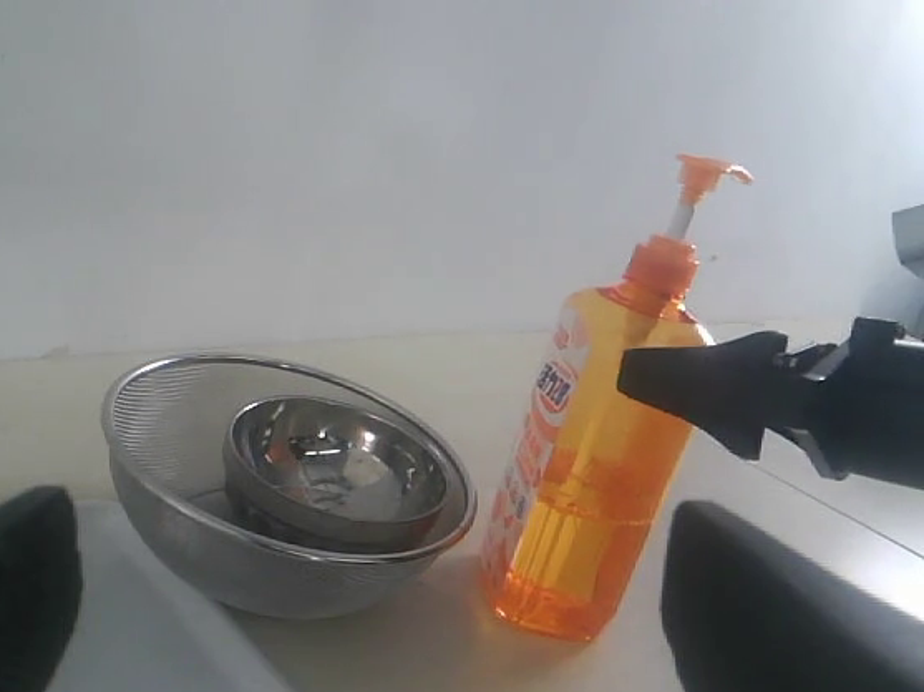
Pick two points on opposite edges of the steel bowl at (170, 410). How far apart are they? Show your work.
True size ≈ 18.0 cm
Edges: (103, 430), (448, 545)
Size in pixels = √((448 - 103)² + (545 - 430)²) = 364 px
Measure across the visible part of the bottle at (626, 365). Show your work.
True size ≈ 28.2 cm
Edges: (536, 630), (698, 157)
Size in pixels = √((698 - 536)² + (630 - 157)²) = 500 px
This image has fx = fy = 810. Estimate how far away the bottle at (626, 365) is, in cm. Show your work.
Depth = focal length × true size / size in pixels = 810 × 28.2 / 500 = 45.7 cm
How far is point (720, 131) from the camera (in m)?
1.192
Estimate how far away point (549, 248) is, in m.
1.052
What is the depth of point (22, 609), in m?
0.102
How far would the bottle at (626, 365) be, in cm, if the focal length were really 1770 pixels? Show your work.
Depth = focal length × true size / size in pixels = 1770 × 28.2 / 500 = 99.8 cm
